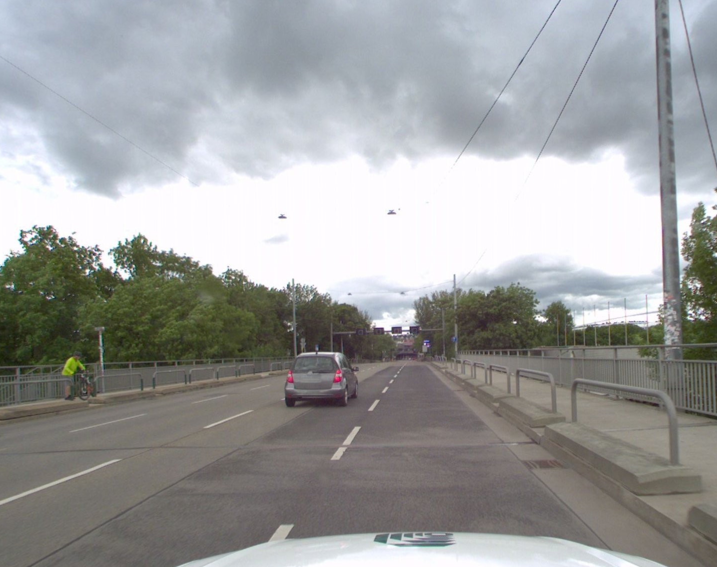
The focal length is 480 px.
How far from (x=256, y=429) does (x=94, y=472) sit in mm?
3541

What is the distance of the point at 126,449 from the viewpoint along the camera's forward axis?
8.20 m

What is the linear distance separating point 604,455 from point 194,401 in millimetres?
15480

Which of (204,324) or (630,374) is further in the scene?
(204,324)

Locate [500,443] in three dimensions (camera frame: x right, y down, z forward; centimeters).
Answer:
(233, 257, 742)

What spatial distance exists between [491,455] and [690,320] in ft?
27.6

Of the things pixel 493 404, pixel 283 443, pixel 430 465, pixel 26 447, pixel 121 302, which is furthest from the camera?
pixel 121 302

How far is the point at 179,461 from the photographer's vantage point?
6971mm

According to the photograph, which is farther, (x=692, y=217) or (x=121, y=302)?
(x=121, y=302)

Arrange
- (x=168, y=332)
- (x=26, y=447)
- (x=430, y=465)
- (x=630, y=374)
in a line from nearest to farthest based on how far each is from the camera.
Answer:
(x=430, y=465)
(x=26, y=447)
(x=630, y=374)
(x=168, y=332)

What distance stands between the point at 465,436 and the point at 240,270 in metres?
63.2

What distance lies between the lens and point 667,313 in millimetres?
9663

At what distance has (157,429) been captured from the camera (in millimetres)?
10281

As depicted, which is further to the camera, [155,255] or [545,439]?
[155,255]

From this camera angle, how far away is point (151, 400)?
1976 cm

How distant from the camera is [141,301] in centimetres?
3717

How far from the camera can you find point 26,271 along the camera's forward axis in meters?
42.8

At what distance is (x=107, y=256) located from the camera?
181ft

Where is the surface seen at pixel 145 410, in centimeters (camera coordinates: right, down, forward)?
(-640, 389, 1512)

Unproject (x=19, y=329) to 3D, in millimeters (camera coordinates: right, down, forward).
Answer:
(-29360, 4360, 45522)

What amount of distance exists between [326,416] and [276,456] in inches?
178

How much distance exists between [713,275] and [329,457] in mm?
9312

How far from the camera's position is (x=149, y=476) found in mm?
6165
